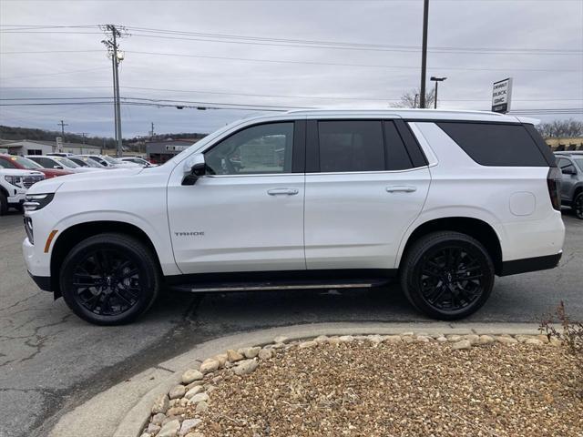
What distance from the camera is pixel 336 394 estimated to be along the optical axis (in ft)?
9.03

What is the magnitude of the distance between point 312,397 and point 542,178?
3.10 metres

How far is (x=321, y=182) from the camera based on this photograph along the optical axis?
4191 mm

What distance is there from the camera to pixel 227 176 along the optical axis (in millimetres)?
4211

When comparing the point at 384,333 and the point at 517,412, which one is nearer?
the point at 517,412

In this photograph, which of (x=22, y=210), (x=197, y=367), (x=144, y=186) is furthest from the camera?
(x=22, y=210)

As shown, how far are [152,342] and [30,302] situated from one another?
2068 millimetres

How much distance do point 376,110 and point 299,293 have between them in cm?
228

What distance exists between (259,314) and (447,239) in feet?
6.60

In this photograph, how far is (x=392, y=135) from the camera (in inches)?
173

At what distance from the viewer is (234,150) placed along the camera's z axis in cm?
431

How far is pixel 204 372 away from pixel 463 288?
101 inches

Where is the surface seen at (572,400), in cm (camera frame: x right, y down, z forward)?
(160, 103, 260)

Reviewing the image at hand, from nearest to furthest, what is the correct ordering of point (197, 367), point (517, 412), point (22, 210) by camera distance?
point (517, 412)
point (197, 367)
point (22, 210)

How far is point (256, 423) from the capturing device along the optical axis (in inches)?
99.5

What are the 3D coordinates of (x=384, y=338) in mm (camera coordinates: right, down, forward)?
(745, 956, 3643)

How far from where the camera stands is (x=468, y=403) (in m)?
2.61

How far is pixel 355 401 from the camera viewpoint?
266cm

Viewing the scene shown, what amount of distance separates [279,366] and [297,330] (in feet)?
3.29

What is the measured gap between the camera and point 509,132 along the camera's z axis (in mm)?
4492

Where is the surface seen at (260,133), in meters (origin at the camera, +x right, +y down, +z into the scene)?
(-0.30, -0.81, 4.35)

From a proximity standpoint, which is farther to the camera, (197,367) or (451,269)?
(451,269)
